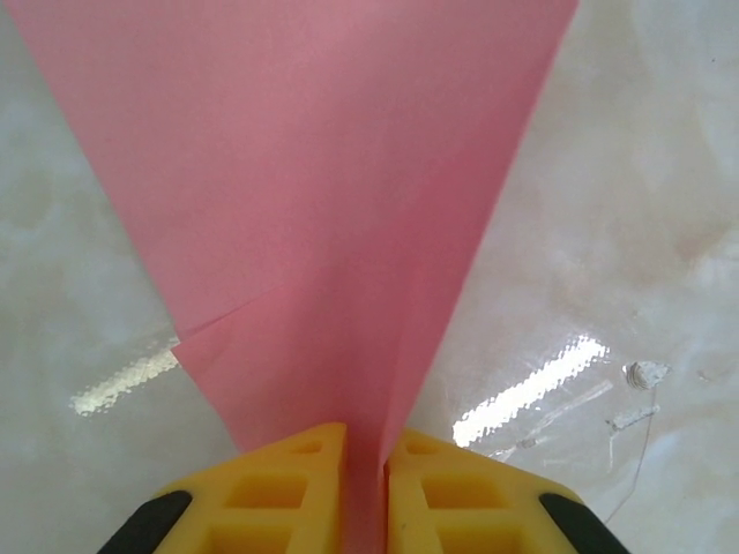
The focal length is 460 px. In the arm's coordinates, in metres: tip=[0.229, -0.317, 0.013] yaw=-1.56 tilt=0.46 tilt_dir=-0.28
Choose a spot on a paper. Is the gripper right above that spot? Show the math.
Paper: at (301, 158)
Spot straight below the gripper: (365, 446)
Gap right in the image ≈ -0.012 m
Gap up in the image ≈ 0.059 m
Image right, in the arm's axes = (cos(yaw), sin(yaw)) = (cos(-1.56), sin(-1.56)) = (0.011, -1.000)
Image up, in the arm's axes = (-sin(yaw), cos(yaw)) = (1.000, 0.011)
Move = gap right × image right + gap up × image up = -0.012 × (0.011, -1.000) + 0.059 × (1.000, 0.011) = (0.059, 0.013) m
Target = tip + move = (0.229, -0.317) + (0.059, 0.013) = (0.288, -0.304) m
Length of the move = √(0.059² + 0.013²) = 0.060 m
Lined up (within 0.02 m)? 0.060 ≥ 0.02, so no
